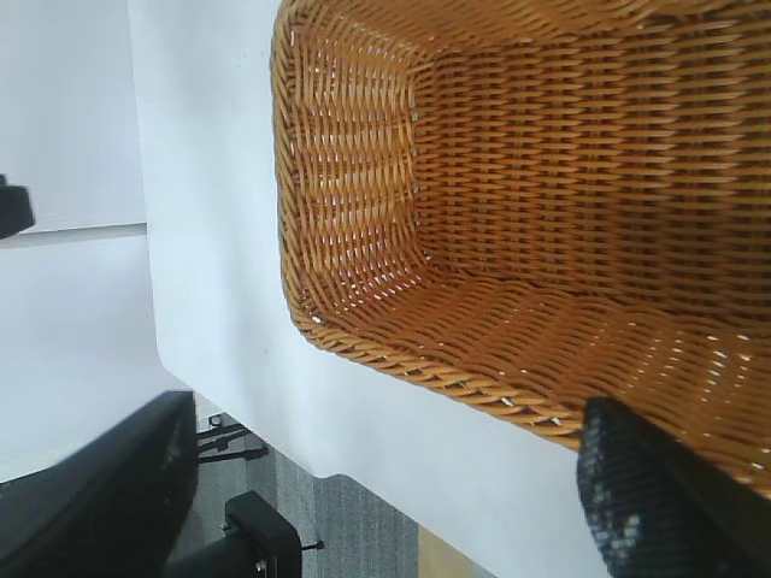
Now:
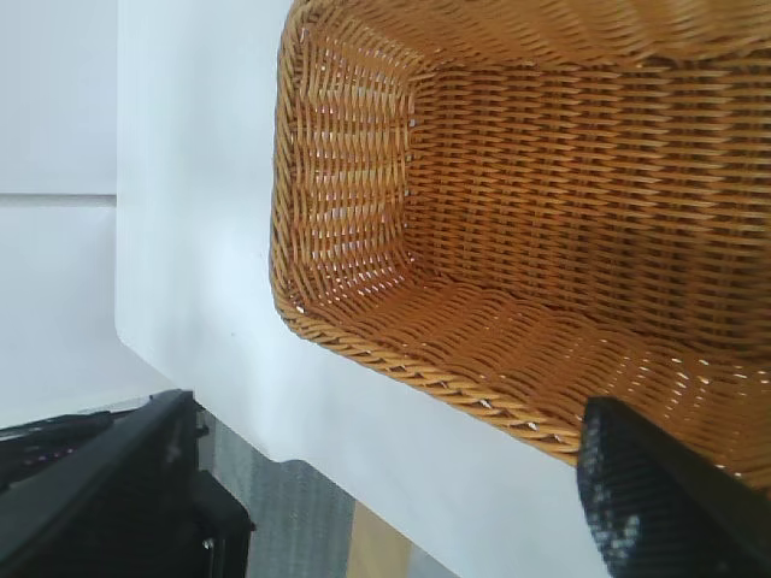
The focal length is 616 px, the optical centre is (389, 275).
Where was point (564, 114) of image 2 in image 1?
[567, 89]
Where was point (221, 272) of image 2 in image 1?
[248, 290]
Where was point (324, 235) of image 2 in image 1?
[335, 241]
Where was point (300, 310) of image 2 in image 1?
[316, 320]
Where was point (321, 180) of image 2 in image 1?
[325, 184]
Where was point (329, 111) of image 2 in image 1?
[327, 113]
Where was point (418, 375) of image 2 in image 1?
[435, 376]
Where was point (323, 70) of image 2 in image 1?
[317, 72]
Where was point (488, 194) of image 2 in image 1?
[497, 181]
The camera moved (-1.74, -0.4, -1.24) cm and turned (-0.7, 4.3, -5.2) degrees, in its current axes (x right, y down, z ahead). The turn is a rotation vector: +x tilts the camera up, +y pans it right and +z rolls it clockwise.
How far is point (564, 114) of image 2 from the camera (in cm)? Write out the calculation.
Match in image 1: (567, 89)
Lens distortion: small
Corrected for the turn = (567, 89) rotated by (0.7, -4.3, 5.2) degrees = (535, 99)
Parallax in x = 535 - 564 = -29 px
Pixels from centre = 535 - 389 = 146 px
Depth = (focal length · move right - pixels from centre · move ahead) / parallax = (616 · (-1.74) - 146 · (-1.24)) / (-29) = (-1071.84 - (-181.04)) / (-29) = -890.8 / (-29) = 30.7 cm
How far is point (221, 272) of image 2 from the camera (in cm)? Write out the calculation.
Match in image 1: (248, 290)
Lens distortion: small
Corrected for the turn = (248, 290) rotated by (0.7, -4.3, 5.2) degrees = (198, 267)
Parallax in x = 198 - 221 = -23 px
Pixels from centre = 198 - 389 = -191 px
Depth = (focal length · move right - pixels from centre · move ahead) / parallax = (616 · (-1.74) - (-191) · (-1.24)) / (-23) = (-1071.84 - 236.84) / (-23) = -1308.68 / (-23) = 56.9 cm
